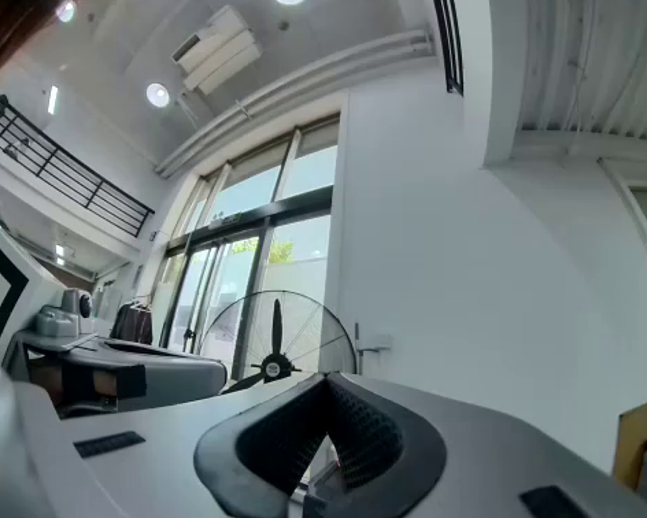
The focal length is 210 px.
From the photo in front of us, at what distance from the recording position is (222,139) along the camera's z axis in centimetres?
335.9

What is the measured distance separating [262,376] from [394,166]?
1.585 metres

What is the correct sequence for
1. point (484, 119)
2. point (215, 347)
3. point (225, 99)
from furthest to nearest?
point (225, 99)
point (215, 347)
point (484, 119)

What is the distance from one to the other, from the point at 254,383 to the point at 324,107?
10.969ft

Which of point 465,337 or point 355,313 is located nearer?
point 465,337

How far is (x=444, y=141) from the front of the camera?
1.350m

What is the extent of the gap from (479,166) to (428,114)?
31.81 inches

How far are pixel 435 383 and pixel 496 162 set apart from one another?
145.2 cm

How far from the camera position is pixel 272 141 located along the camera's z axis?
3.220 m

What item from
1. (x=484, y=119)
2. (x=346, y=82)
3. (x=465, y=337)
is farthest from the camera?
(x=346, y=82)

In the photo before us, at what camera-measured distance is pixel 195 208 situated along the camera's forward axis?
3.491 meters

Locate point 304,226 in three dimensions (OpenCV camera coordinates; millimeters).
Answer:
(-182, -316, 2023)

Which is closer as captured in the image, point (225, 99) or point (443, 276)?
point (443, 276)

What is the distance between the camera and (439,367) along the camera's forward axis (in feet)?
2.663

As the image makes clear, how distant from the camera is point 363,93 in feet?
7.176

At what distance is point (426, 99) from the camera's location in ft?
5.478

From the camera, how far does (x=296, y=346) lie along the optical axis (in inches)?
44.17

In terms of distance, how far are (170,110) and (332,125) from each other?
127.15 inches

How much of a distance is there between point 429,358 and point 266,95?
12.244 ft

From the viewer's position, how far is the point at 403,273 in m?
1.088

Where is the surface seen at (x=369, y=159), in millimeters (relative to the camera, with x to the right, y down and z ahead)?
(367, -816, 1590)

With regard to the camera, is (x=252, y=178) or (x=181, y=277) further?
(x=252, y=178)

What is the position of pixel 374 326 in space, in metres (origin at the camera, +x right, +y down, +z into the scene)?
(0.269, 0.356, 1.034)
